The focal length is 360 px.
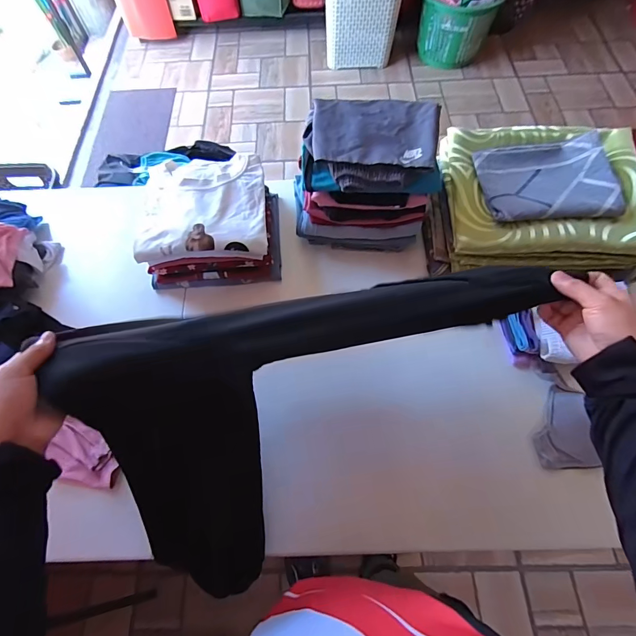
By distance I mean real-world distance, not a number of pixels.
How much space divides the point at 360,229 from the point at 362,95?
185.1cm

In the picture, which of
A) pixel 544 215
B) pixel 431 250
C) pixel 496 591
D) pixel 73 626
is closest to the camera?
pixel 544 215

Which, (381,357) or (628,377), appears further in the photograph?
(381,357)

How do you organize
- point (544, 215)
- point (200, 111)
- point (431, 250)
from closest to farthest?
point (544, 215) < point (431, 250) < point (200, 111)

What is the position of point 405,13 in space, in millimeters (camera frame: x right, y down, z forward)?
(503, -1760, 2162)

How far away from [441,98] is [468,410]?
198.3 centimetres

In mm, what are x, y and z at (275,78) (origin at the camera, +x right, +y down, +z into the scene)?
(-260, -1433, 2194)

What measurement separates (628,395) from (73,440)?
0.73 metres

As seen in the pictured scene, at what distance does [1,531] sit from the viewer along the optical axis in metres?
0.28

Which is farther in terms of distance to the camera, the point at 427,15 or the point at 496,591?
the point at 427,15

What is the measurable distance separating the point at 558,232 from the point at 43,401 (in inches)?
29.99

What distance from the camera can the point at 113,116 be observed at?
197.5cm

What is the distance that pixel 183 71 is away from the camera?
222.3 cm

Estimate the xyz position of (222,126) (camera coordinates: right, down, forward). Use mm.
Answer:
(-539, -1066, 2022)

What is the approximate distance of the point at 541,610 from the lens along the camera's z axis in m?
1.06

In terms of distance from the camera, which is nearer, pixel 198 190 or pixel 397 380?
pixel 198 190

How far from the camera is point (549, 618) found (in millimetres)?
1047

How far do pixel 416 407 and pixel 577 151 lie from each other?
58.8 centimetres

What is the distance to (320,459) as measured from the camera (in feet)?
2.76

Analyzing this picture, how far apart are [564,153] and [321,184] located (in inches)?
18.00

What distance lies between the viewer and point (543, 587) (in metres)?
1.08

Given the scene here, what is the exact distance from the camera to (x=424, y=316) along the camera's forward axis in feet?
1.60

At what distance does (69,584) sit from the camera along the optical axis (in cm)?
93.3
